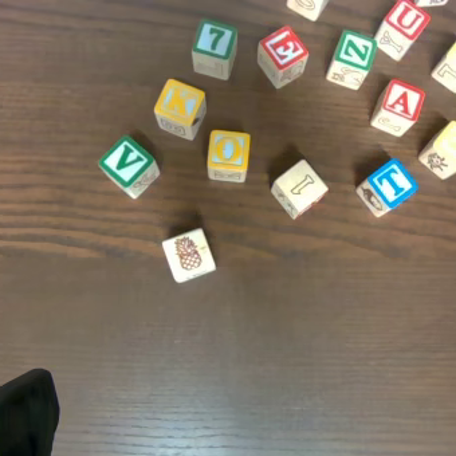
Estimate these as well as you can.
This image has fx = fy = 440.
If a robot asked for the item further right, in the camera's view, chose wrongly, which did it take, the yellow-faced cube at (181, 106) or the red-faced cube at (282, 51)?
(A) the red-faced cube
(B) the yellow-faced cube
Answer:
(B) the yellow-faced cube
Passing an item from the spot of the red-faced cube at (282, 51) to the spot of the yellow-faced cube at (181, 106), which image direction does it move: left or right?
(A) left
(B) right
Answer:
(A) left
